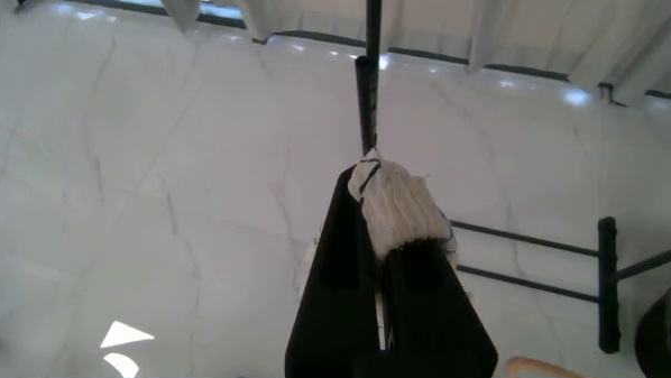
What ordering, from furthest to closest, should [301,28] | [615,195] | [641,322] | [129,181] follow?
1. [301,28]
2. [129,181]
3. [615,195]
4. [641,322]

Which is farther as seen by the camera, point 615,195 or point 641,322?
point 615,195

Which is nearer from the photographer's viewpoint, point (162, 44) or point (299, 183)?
point (299, 183)

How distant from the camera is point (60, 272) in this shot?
1.236 metres

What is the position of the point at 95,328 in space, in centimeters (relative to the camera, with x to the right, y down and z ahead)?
(-75.7, 44.1, 114.3)

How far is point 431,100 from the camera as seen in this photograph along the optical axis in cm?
142.8

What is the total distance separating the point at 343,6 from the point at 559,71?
0.876 metres

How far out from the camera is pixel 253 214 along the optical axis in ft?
4.191

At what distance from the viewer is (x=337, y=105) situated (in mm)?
1457

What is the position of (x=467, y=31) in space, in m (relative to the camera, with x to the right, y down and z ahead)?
(0.507, -0.604, 1.381)

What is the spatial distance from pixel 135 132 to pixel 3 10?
1253mm

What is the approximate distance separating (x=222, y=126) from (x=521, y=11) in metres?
1.182

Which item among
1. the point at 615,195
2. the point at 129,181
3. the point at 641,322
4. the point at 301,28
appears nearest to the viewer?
the point at 641,322

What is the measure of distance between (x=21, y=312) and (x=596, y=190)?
194.8cm

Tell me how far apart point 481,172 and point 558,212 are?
272 mm

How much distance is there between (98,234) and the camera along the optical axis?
50.65 inches

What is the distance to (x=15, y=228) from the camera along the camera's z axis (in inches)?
52.20

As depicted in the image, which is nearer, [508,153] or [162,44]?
[508,153]

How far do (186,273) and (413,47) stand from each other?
1227mm

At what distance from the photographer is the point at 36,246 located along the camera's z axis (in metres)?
1.286

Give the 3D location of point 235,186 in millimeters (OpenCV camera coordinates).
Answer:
(-367, -8, 1333)

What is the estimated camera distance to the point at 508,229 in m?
1.177

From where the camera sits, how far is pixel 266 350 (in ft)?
3.525
